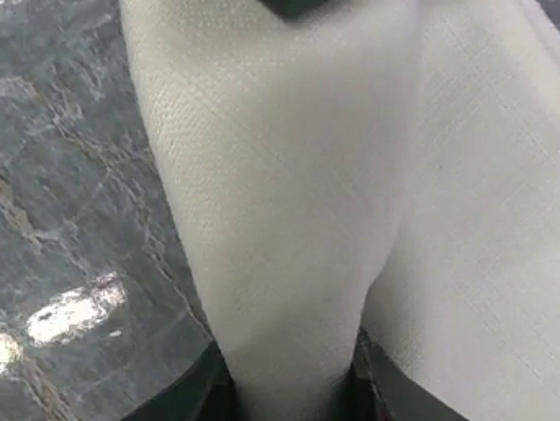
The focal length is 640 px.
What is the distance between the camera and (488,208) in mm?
153

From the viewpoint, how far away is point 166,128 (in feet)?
0.39

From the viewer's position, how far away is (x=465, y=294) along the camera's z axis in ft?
0.51

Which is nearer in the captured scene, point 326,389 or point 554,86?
point 326,389

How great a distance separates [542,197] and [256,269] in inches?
3.15

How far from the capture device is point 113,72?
13.8 centimetres

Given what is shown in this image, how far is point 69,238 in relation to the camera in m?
0.14

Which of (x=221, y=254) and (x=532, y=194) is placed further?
(x=532, y=194)

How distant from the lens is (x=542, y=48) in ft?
0.48

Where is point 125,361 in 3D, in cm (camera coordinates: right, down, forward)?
(-3.6, 3.6, 15.0)

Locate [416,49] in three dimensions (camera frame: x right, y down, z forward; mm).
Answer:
(29, -34, 136)

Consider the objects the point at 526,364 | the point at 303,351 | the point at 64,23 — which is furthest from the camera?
the point at 526,364

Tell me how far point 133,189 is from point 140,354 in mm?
39

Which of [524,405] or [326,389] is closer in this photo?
[326,389]

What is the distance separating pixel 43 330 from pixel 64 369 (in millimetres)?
11

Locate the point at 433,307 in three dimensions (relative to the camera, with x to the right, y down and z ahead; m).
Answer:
(0.038, 0.024, 0.155)

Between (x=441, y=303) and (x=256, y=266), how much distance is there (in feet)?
0.20

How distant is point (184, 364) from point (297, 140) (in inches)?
2.61

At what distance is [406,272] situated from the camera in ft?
0.50

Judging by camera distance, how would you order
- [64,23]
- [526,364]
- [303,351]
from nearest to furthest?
[303,351] < [64,23] < [526,364]

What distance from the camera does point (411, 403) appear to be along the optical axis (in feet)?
0.31

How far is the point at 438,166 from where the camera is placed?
149mm

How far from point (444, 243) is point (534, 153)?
1.20 inches
